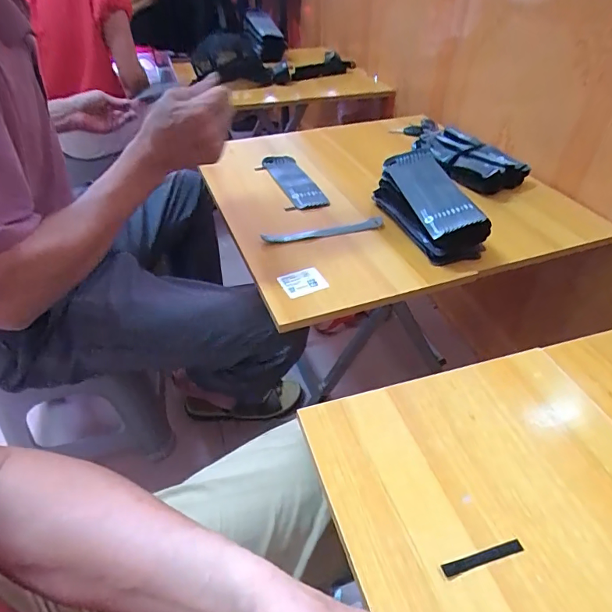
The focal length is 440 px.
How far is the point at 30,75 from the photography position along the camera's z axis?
54.6cm

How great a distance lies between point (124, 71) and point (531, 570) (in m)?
1.272

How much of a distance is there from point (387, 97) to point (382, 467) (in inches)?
47.75

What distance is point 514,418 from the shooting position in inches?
17.61

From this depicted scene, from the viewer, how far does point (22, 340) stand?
614 millimetres

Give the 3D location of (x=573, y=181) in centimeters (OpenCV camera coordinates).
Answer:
(46.2, -21.5, 76.6)

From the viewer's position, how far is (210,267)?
1.101 meters

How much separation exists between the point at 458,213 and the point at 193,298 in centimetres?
41.2

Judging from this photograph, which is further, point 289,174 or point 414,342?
point 414,342

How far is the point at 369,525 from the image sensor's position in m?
0.362

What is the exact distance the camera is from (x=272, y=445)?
17.81 inches

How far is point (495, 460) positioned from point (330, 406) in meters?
0.163

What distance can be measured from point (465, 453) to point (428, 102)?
1108 mm

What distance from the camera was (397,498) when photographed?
1.261ft

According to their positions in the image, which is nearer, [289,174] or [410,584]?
[410,584]

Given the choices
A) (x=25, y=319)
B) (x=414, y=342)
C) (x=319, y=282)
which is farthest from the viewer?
(x=414, y=342)

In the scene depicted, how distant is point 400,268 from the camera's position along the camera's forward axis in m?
0.648

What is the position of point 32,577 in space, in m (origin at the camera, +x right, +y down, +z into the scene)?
(-0.178, 0.177, 0.289)

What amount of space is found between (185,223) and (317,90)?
0.772m

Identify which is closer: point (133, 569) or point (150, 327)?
point (133, 569)

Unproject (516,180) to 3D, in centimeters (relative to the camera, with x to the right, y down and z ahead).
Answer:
(39.4, -23.5, 83.1)

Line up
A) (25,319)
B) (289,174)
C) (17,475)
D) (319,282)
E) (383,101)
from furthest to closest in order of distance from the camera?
1. (383,101)
2. (289,174)
3. (319,282)
4. (25,319)
5. (17,475)

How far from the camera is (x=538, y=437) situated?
1.415ft
